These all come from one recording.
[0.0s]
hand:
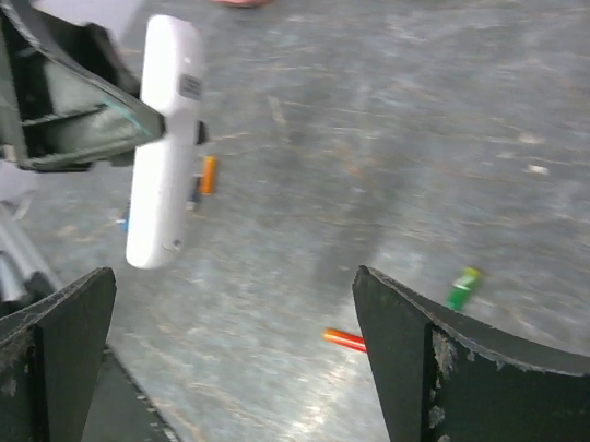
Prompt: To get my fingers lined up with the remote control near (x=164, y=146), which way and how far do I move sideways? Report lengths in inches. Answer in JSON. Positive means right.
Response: {"right_in": -1.5}

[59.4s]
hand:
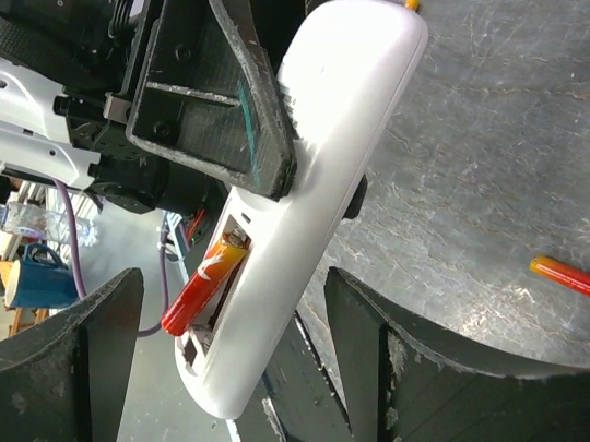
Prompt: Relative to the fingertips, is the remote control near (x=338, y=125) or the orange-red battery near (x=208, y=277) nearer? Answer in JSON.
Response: {"answer": "orange-red battery"}

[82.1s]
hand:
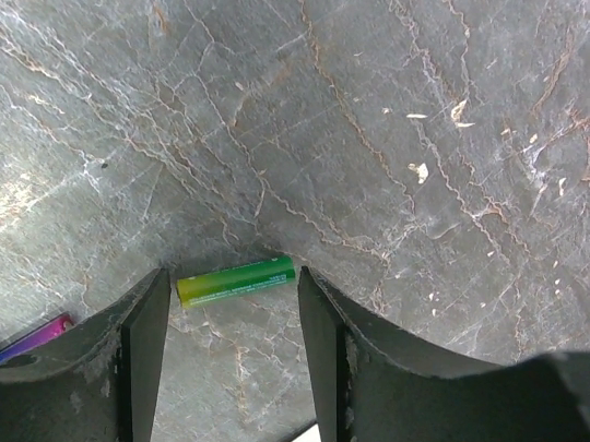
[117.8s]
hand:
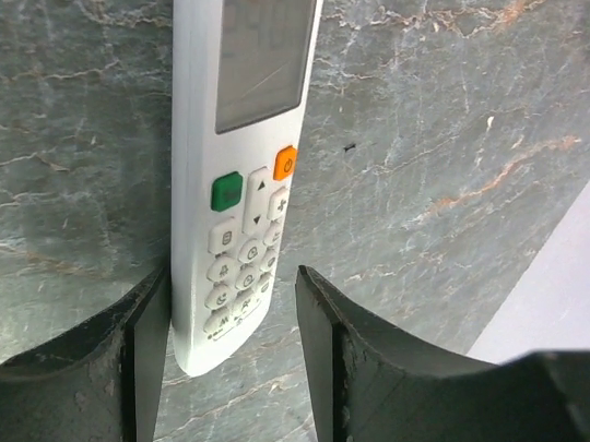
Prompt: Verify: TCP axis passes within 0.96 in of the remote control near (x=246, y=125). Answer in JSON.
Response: {"answer": false}

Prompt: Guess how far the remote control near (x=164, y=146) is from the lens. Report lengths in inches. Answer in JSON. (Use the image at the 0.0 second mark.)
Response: {"answer_in": 9.2}

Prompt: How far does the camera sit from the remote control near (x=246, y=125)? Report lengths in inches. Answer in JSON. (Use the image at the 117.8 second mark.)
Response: {"answer_in": 4.3}

